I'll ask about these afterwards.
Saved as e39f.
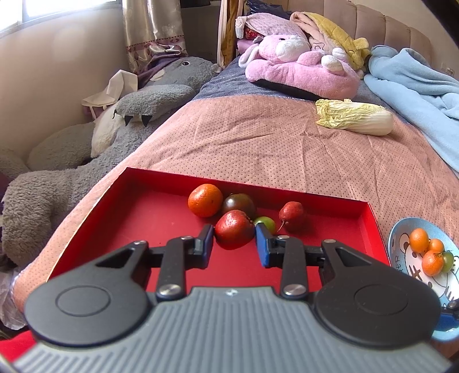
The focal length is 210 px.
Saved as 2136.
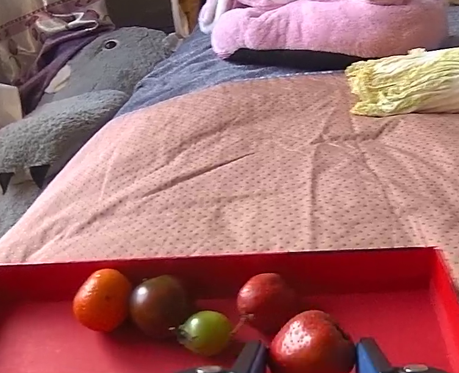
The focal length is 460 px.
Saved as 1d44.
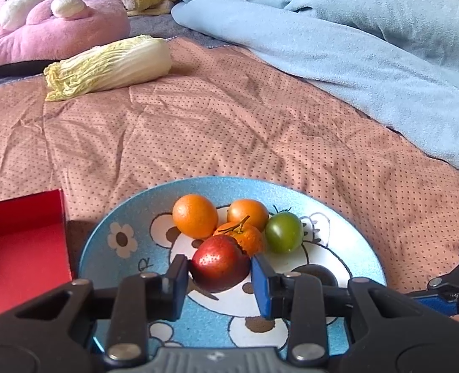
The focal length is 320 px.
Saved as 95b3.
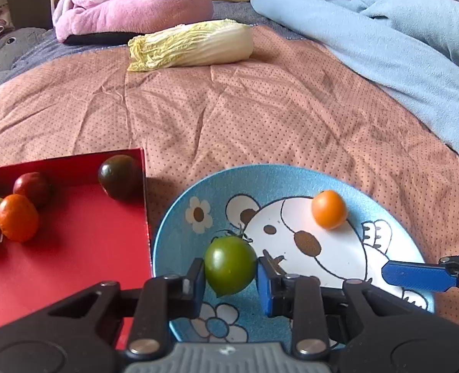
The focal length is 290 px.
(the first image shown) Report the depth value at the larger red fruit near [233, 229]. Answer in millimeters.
137 mm
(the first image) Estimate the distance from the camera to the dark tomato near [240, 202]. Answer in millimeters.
232 mm
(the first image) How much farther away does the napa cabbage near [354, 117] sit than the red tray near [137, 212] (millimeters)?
180 mm
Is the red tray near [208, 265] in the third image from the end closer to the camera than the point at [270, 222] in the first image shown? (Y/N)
N
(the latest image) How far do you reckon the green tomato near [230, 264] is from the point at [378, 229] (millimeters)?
156 mm
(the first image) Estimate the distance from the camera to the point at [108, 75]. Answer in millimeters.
1079 mm
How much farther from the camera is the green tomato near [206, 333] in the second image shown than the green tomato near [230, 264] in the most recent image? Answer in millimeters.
103 mm
